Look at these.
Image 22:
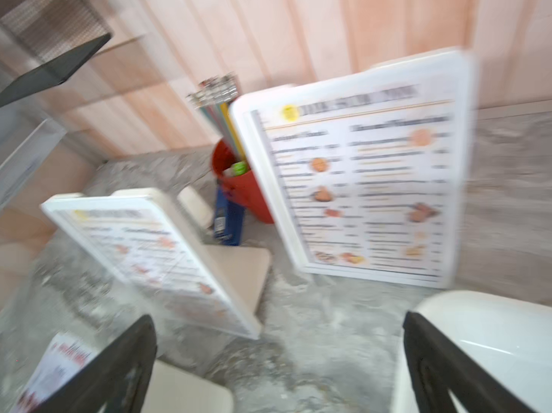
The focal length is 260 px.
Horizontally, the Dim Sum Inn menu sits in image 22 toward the right.
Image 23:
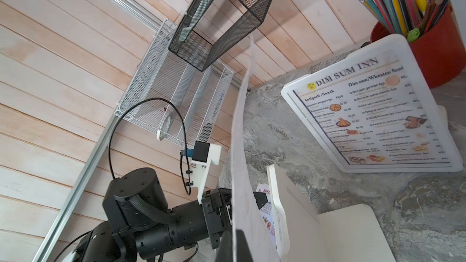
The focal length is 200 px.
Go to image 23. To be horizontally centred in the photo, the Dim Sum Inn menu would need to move left.
